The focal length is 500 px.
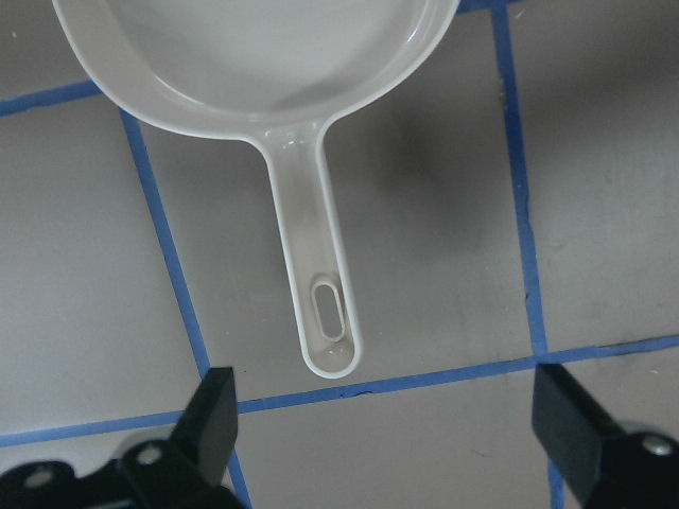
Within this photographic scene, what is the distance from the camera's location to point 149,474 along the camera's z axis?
9.2 cm

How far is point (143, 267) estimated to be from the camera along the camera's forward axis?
0.345m

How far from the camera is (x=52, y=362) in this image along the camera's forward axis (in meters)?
0.367

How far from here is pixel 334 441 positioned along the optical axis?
0.372 m

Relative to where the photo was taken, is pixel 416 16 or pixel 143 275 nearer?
pixel 416 16

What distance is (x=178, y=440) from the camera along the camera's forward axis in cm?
10.8

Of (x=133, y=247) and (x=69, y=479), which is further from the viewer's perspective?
(x=133, y=247)

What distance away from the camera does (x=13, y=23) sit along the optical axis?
0.308 metres

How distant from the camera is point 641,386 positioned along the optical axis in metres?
0.350

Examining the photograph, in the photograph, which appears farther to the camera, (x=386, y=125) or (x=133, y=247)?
(x=133, y=247)

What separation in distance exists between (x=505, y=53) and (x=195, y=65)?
7.44 inches

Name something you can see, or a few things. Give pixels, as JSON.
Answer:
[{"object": "dustpan handle", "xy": [319, 309]}]

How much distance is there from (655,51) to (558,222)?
0.114m

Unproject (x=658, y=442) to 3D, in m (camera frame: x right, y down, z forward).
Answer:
(0.061, 0.037, 0.097)

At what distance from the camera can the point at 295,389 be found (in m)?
0.363

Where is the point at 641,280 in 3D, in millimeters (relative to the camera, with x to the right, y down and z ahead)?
(196, 18, 330)

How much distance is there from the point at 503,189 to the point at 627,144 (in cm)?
8.0

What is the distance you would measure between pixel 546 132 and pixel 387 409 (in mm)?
219
